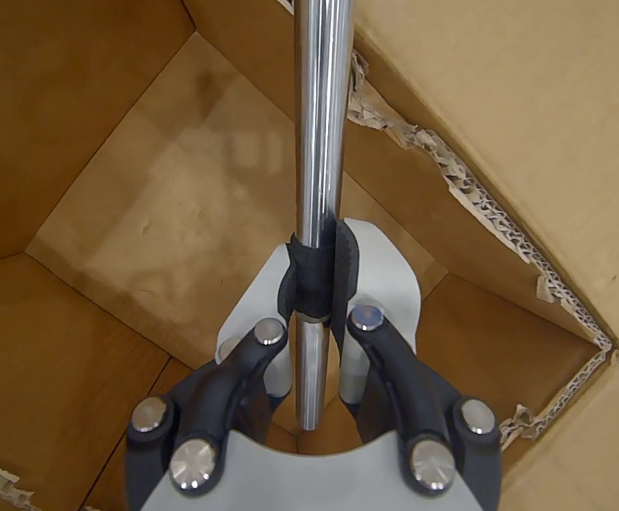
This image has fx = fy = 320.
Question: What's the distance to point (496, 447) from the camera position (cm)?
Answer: 6.3 centimeters

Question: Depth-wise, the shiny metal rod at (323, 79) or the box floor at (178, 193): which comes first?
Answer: the shiny metal rod

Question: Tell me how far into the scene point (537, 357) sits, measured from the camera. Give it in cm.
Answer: 17.4 centimeters

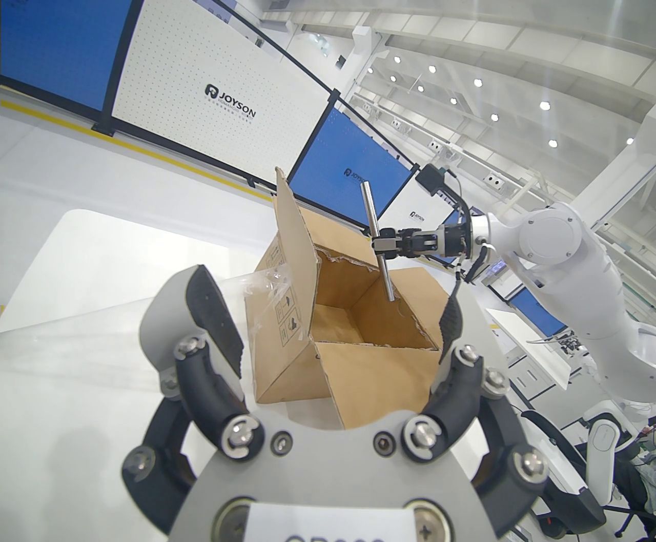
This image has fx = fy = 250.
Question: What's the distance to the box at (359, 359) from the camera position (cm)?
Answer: 31.0 centimeters

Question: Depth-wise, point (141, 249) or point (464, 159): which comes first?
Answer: point (141, 249)

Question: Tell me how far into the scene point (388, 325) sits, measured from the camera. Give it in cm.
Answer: 56.7 centimeters

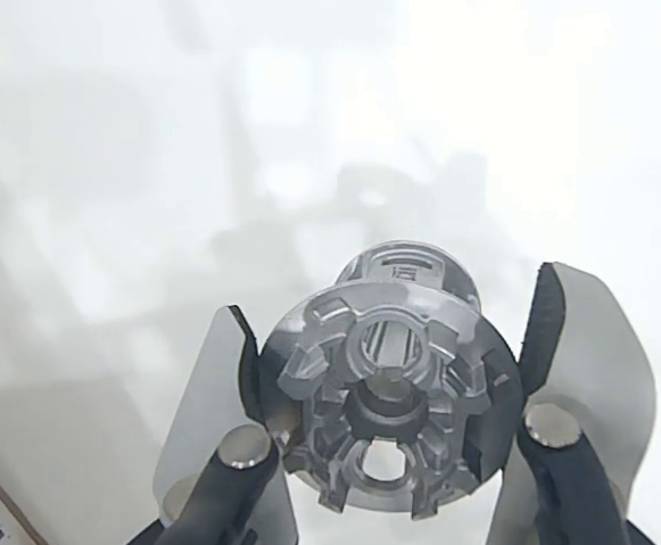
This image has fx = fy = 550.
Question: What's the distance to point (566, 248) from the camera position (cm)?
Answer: 18.1 centimeters

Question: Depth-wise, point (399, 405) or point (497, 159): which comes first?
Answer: point (399, 405)

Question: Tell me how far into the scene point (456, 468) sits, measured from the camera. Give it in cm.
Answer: 10.7 centimeters

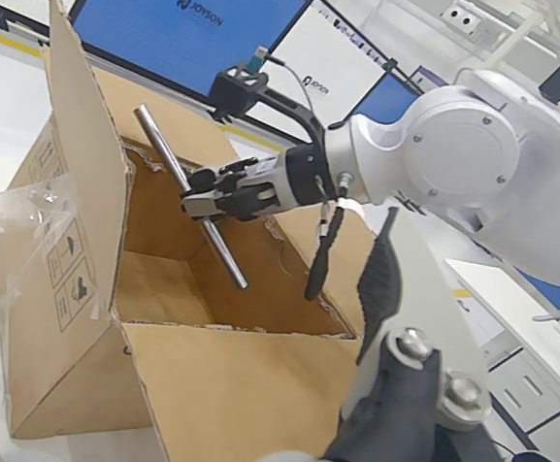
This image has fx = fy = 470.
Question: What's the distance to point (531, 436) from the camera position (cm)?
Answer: 273.8 centimeters

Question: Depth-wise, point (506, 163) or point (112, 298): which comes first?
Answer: point (112, 298)

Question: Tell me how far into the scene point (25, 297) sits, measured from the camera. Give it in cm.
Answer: 36.7 centimeters

